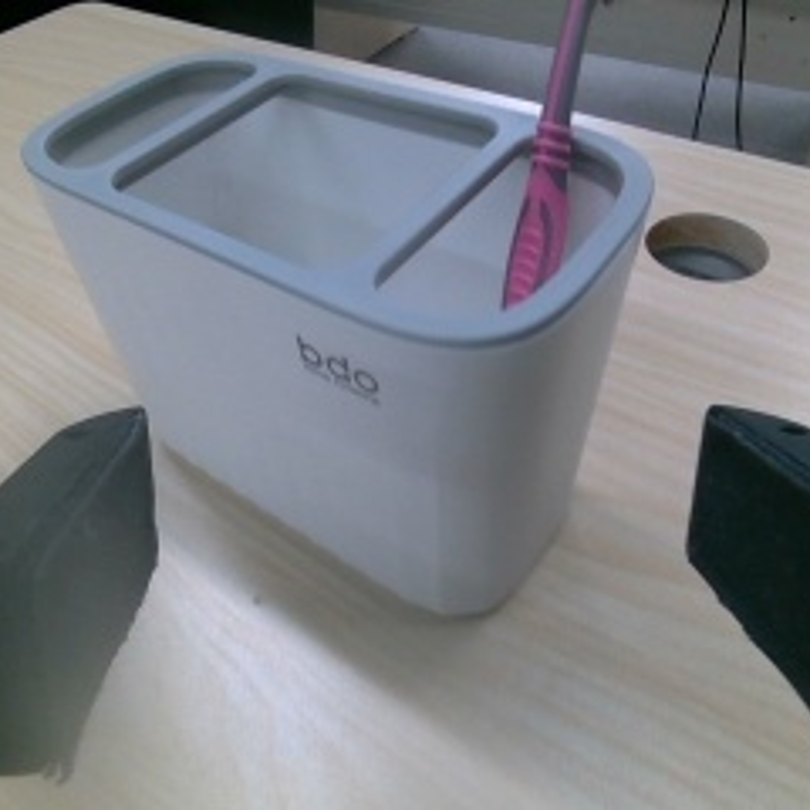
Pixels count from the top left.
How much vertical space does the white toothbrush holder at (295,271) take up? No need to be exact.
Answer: It's 11 cm tall.
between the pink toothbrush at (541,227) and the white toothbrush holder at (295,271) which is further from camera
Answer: My answer is the pink toothbrush.
